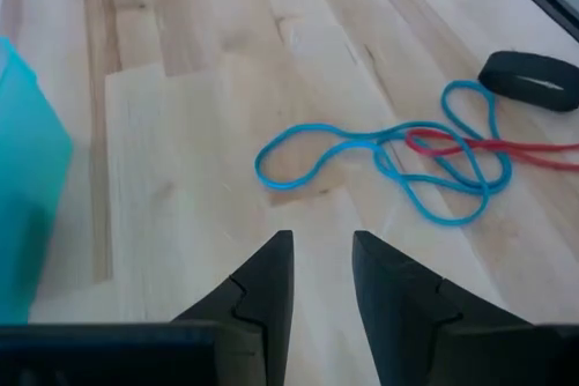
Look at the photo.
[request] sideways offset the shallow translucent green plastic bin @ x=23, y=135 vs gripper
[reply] Left by 14.6 centimeters.
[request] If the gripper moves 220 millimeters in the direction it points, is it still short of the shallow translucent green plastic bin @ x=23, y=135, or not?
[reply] No.
